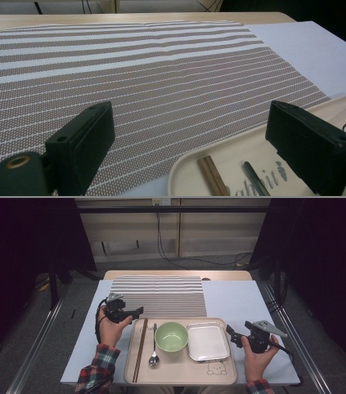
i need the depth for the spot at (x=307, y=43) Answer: 412 mm
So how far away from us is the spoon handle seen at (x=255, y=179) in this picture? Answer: 172 mm
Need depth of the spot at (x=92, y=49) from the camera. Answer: 254 mm
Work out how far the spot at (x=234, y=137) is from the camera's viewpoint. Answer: 191 mm
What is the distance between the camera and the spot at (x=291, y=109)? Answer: 84 mm
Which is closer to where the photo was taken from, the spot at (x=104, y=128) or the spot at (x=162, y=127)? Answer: the spot at (x=104, y=128)
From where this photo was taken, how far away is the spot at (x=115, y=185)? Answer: 149 mm
